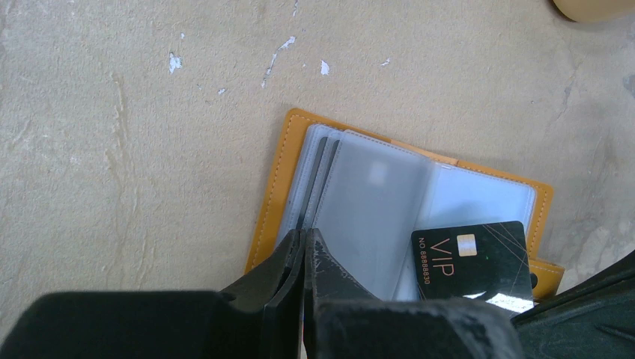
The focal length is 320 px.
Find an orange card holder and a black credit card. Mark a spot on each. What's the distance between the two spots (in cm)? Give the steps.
Orange card holder: at (273, 196), depth ≈ 15.5 cm
Black credit card: at (472, 258), depth ≈ 16.4 cm
Gap in the image plane ≈ 10.6 cm
Depth gap = 16.4 - 15.5 = 0.9 cm
Total distance = √(gap in the image plane² + depth gap²) = √(10.6² + 0.9²) = 10.6 cm
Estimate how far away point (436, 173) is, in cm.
17.1
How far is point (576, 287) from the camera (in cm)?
15.5
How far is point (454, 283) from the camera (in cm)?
16.7
